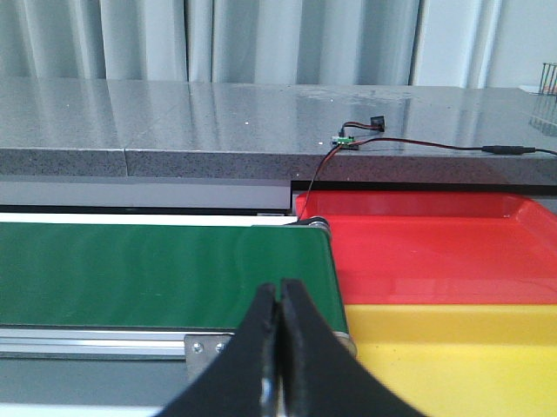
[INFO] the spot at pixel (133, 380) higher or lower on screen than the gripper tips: Lower.
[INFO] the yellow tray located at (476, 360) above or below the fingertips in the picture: Below.
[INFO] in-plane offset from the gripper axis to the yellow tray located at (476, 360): Right 16.0 cm; down 17.8 cm.
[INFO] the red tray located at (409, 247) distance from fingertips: 44.5 cm.
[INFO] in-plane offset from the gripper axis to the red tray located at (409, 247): Right 15.9 cm; down 17.2 cm.
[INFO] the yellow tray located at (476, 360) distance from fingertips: 30.4 cm.
